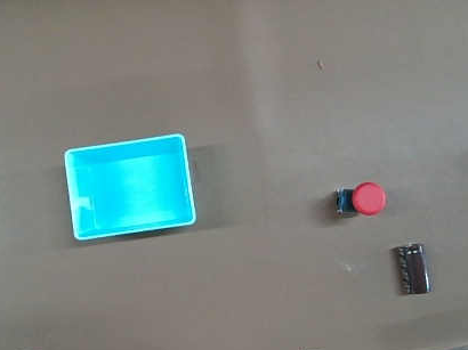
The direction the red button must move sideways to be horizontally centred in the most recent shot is left.
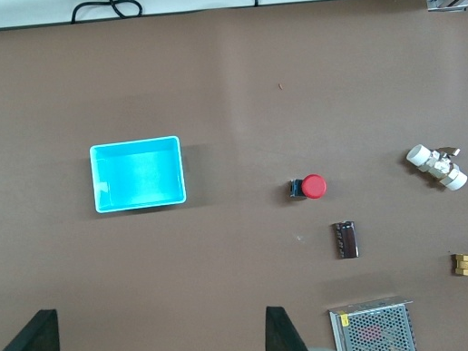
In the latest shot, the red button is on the right.
